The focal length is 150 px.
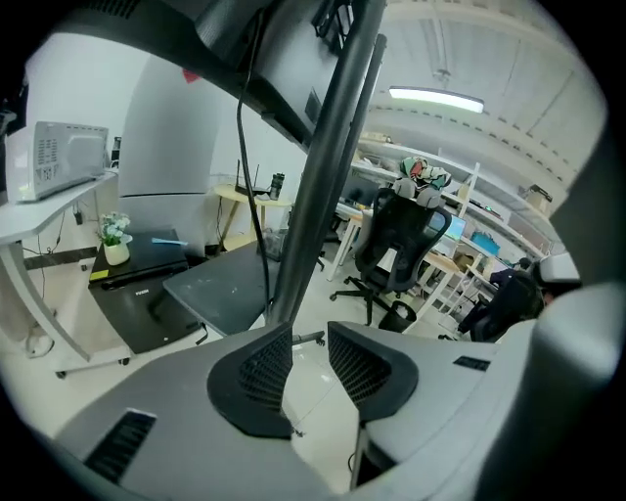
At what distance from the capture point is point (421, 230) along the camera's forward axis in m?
0.832

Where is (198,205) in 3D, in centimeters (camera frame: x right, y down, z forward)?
(-72.4, -26.3, 80.5)

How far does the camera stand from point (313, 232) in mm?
251

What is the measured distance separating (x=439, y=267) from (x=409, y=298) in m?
0.641

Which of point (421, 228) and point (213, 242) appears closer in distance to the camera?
point (421, 228)

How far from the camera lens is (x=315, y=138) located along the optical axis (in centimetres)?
19.1

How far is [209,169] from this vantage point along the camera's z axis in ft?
2.497

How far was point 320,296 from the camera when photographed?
1.342m

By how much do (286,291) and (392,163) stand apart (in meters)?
3.169

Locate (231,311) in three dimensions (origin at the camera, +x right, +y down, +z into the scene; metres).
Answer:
(-0.157, 0.131, 0.262)

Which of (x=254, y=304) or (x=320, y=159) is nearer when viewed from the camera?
(x=320, y=159)

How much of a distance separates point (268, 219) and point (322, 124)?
160.7cm

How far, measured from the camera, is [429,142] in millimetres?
2035

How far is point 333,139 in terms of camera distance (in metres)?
0.186

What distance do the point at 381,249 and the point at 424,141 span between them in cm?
294.7

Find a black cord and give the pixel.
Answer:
(240, 104)

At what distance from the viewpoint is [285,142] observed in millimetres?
1371

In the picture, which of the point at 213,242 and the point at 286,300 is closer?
the point at 286,300
